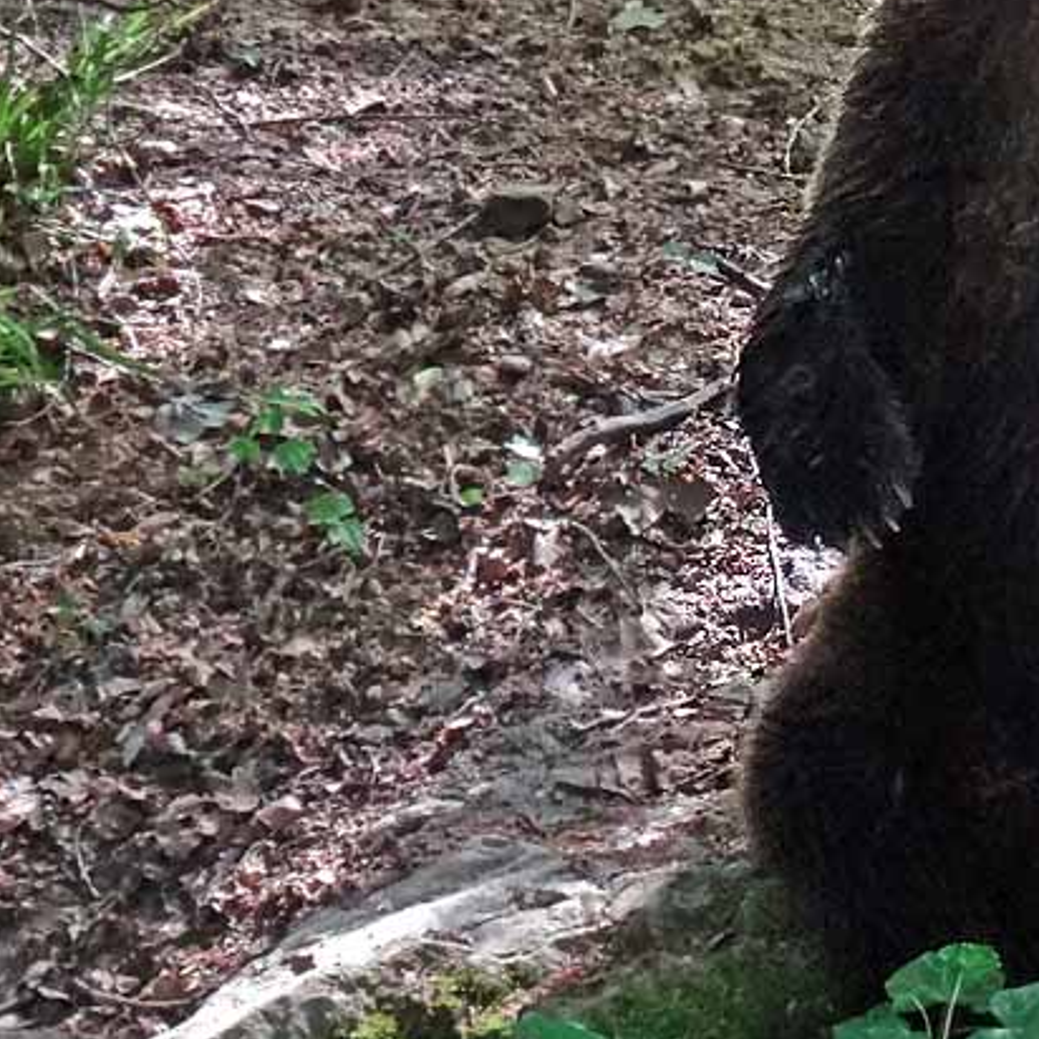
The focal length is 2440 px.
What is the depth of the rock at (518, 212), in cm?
580.9
